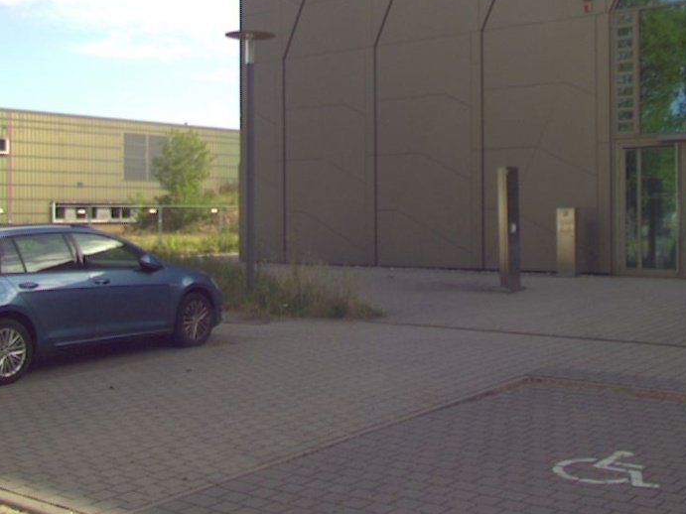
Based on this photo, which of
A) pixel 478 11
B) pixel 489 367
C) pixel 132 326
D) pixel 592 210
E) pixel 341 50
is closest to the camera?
pixel 489 367

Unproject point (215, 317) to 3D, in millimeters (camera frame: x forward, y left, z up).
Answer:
(11635, 1498, -680)

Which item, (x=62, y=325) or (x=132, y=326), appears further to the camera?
(x=132, y=326)

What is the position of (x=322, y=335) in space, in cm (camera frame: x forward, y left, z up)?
(1187, 25, -90)

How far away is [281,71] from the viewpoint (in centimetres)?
2386

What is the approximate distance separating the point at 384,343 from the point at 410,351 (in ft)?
2.09

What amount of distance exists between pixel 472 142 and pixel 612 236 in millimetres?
3505

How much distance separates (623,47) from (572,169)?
242 cm

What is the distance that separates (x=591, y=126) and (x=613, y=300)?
5142mm

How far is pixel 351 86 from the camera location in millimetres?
22607

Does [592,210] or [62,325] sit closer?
[62,325]

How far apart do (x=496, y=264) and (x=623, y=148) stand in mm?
3453

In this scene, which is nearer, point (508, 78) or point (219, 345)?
point (219, 345)

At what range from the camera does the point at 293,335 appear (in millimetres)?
11934

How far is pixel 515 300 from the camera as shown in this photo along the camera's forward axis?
1545 cm

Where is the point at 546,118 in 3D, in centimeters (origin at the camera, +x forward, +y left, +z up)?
(1972, -402, 268)

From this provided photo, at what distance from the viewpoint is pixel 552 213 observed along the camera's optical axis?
64.7 feet

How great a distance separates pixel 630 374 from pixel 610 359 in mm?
750

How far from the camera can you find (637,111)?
1866 centimetres

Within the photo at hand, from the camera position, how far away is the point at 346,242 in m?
22.8

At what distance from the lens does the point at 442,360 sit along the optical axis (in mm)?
9897

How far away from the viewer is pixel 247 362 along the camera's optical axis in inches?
398

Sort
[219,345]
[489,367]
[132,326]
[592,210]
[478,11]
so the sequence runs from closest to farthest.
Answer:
[489,367] → [132,326] → [219,345] → [592,210] → [478,11]
